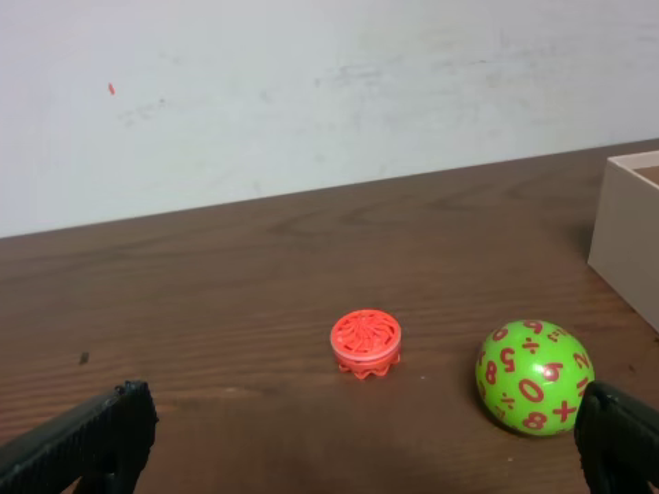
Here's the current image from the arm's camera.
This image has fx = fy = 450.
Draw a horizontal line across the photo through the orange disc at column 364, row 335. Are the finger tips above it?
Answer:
No
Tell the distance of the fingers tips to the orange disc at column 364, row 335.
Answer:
Around 228 mm
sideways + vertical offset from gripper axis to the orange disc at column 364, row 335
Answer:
5 mm right; 126 mm down
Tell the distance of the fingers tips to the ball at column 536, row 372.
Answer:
Around 172 mm
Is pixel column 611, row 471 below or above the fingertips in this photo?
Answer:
Below
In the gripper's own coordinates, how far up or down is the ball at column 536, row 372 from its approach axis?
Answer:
90 mm down
